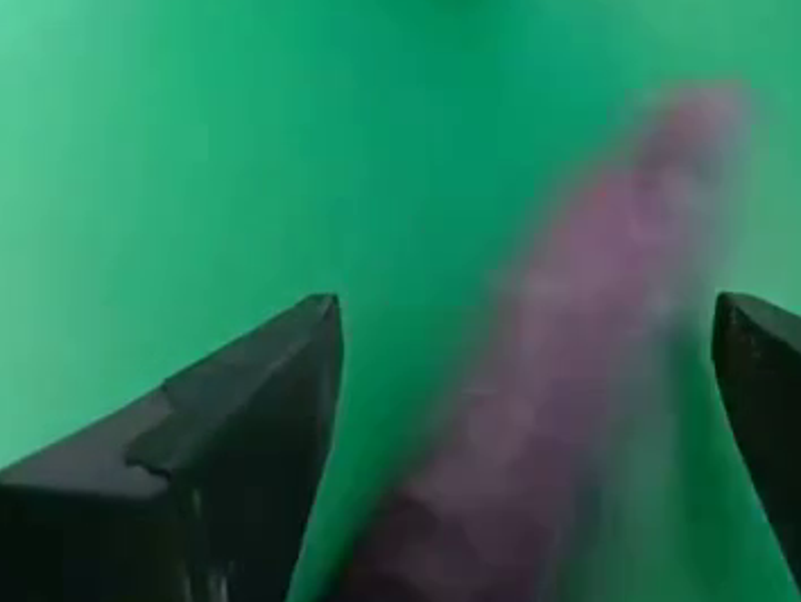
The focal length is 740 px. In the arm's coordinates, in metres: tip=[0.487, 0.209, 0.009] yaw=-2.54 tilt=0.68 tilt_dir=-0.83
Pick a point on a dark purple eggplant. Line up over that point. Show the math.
Dark purple eggplant: pixel (564, 363)
Going straight down, the gripper lands at: (530, 341)
Error right in the image: about 0.006 m
Error up in the image: about -0.004 m
Image right, in the arm's axes = (cos(yaw), sin(yaw)) = (cos(-2.54), sin(-2.54)) = (-0.824, -0.566)
Image up, in the arm's axes = (-sin(yaw), cos(yaw)) = (0.566, -0.824)
Move = error right * image right + error up * image up = 0.006 * (-0.824, -0.566) + (-0.004) * (0.566, -0.824) = (-0.007, 0.000) m
Goal = tip + move = (0.487, 0.209) + (-0.007, 0.000) = (0.480, 0.209) m
Distance to move = sqrt((-0.007)^2 + 0.000^2) = 0.007 m
Already lined up (within 0.02 m)? 0.007 < 0.02, so yes
